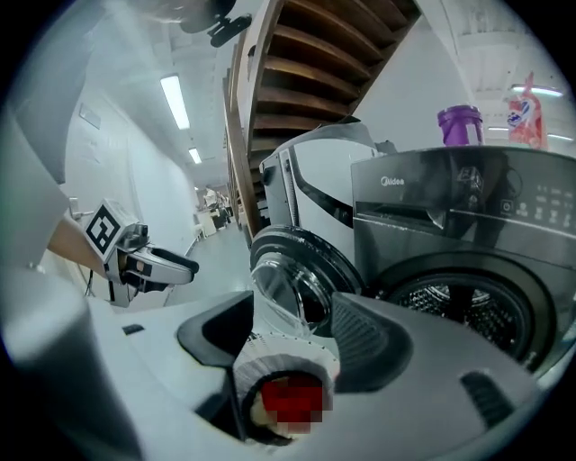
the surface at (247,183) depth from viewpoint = 141.0 cm
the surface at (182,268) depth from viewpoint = 16.3 cm
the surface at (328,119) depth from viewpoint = 142.0 cm
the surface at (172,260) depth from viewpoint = 20.1 cm
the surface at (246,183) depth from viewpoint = 140.5 cm
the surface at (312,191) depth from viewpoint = 58.6 cm
